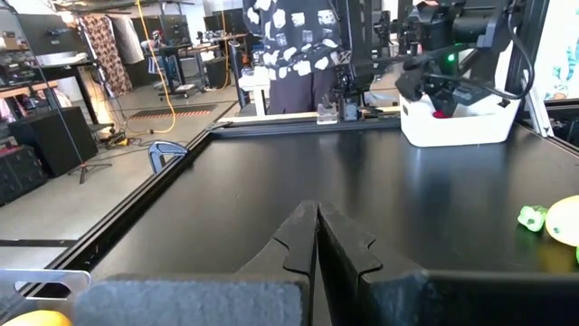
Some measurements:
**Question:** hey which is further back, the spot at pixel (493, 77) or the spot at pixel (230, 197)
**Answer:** spot at pixel (493, 77)

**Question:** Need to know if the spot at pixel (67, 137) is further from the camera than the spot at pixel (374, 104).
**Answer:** yes

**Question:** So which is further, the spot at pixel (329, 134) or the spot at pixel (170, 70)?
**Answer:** spot at pixel (170, 70)

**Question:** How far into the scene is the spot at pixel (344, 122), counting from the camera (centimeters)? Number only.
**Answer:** 70.4

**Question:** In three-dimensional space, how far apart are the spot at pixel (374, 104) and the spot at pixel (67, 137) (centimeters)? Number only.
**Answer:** 335.3

